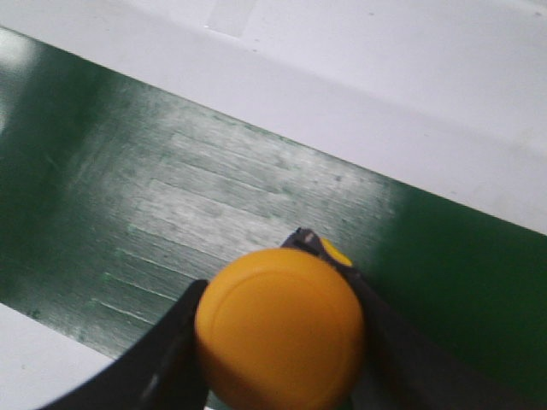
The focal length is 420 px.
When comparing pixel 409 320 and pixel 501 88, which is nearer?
pixel 409 320

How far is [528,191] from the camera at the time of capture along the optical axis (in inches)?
11.38

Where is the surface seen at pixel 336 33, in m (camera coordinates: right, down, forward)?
(0.050, -0.123, 0.323)

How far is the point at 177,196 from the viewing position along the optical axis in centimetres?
23.7

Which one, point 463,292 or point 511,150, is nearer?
point 463,292

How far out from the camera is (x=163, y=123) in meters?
0.245

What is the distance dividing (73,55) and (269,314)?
23.6 centimetres

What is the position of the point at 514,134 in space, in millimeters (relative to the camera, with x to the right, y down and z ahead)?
(170, -42, 297)

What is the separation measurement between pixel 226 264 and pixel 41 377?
0.177 metres

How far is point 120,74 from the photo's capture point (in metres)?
0.254

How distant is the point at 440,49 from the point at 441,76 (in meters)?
0.021

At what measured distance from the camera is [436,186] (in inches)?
11.62

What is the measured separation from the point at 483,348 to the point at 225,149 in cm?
16.7

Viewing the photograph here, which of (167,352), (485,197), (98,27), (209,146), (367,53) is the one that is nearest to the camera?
(167,352)

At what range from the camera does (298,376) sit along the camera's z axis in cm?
8.4

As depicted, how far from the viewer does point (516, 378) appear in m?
0.204

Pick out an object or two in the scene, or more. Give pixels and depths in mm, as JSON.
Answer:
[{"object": "round yellow button", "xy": [281, 328], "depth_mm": 88}]

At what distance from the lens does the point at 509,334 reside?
0.208 m
